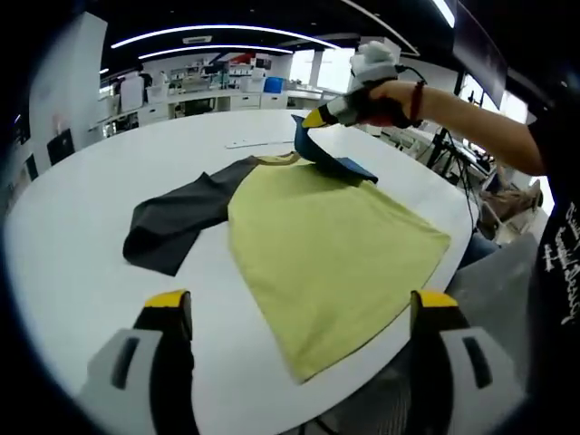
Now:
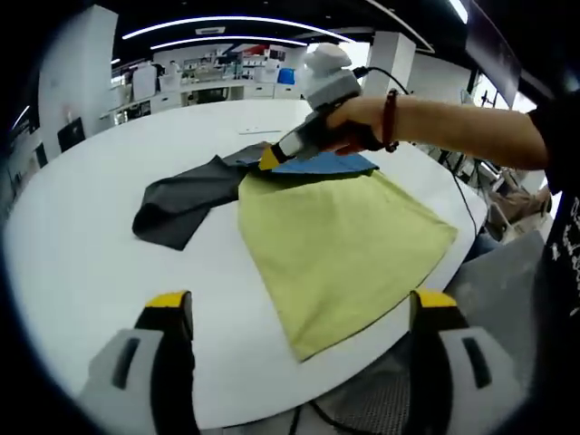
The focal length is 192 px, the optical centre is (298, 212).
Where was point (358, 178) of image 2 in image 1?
[347, 189]
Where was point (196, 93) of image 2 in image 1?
[183, 104]
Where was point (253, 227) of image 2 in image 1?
[244, 248]
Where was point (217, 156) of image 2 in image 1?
[204, 173]
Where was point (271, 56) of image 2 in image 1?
[257, 65]
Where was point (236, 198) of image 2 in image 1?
[226, 218]
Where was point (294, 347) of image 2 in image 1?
[292, 368]
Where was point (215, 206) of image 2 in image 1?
[204, 228]
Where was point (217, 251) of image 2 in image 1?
[209, 275]
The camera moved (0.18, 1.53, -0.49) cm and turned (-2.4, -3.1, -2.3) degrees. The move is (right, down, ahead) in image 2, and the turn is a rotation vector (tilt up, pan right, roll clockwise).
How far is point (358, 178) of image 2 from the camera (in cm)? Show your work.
Match in image 1: (347, 189)
Lens distortion: small
Corrected for the turn = (347, 189) rotated by (2.4, 3.1, 2.3) degrees = (360, 183)
Parallax in y = 183 - 178 = 5 px, too small to triangulate
Depth ≈ 39.5 cm
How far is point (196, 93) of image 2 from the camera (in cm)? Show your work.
Match in image 1: (183, 104)
Lens distortion: too large to triangulate
Depth ≈ 233.8 cm
